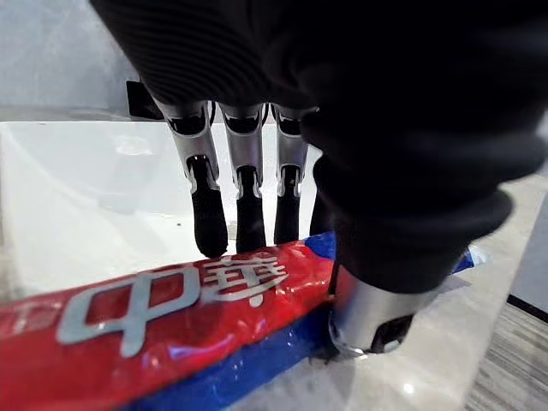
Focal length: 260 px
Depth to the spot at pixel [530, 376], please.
907 millimetres.

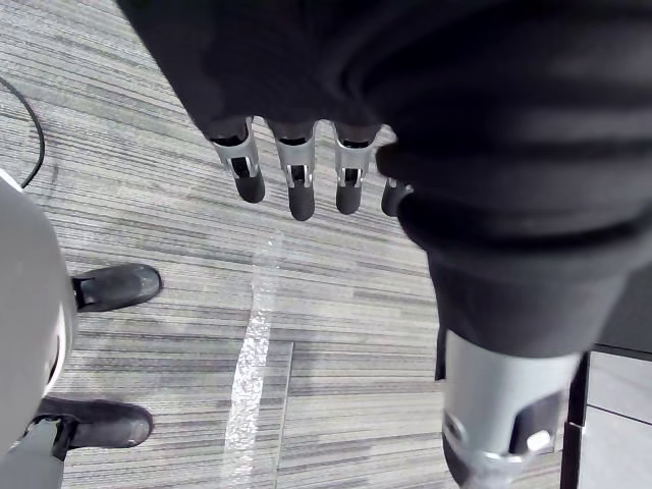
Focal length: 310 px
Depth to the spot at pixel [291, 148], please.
139 millimetres.

